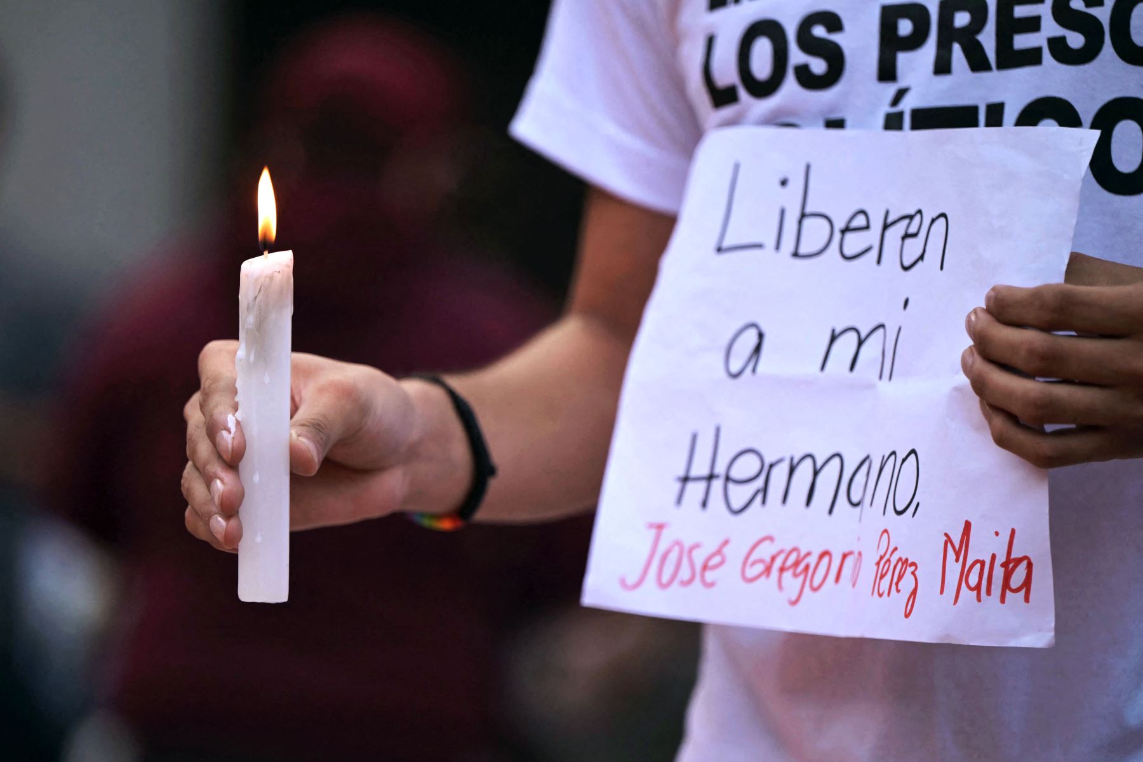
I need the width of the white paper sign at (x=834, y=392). Roughly 23.4 cm.
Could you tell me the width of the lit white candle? Roughly 2.0 cm.
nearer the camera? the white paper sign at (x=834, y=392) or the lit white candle The lit white candle.
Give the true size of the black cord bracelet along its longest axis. Roughly 7.3 cm.
